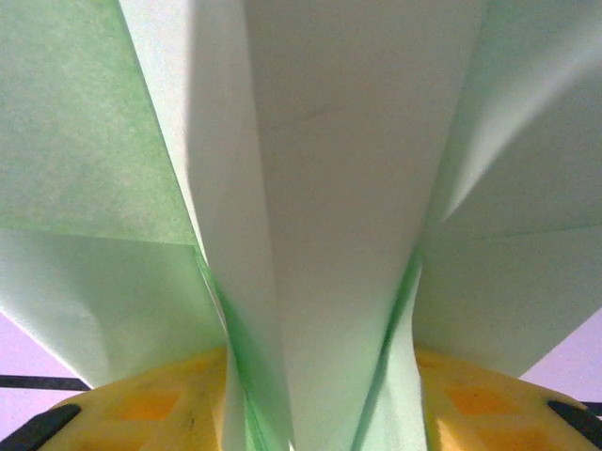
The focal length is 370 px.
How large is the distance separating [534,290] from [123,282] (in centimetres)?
10.4

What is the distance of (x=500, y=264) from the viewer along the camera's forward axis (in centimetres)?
9.1

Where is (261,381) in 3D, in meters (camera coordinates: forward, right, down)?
(0.095, -0.010, 0.039)

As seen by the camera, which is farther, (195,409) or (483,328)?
(483,328)

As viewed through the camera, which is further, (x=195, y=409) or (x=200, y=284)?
(x=200, y=284)

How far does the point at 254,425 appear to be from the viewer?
0.102 m

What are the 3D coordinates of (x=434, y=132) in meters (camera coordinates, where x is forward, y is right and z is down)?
(0.083, 0.030, -0.022)

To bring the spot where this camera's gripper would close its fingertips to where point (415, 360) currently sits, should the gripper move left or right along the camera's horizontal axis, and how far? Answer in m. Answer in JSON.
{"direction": "right", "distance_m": 0.022}

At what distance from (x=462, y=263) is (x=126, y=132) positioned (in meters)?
0.085

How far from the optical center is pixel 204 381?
0.242 feet

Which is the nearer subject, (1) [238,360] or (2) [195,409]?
(2) [195,409]

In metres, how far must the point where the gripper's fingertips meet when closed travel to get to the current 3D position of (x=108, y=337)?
0.051

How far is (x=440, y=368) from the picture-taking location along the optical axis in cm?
7.5

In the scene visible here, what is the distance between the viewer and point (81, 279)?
0.091m

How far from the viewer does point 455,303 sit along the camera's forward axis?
0.305ft

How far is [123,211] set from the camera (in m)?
0.088

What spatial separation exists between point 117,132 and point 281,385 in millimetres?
72

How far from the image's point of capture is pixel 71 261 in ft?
0.294

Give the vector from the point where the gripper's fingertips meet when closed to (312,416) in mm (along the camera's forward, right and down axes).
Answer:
(6, 1, 16)

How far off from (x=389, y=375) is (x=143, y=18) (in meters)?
0.095

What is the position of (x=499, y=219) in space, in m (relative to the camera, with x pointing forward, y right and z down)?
(0.088, 0.047, -0.002)

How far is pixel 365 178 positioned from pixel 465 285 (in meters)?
0.038

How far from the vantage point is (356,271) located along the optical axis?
8.7 centimetres
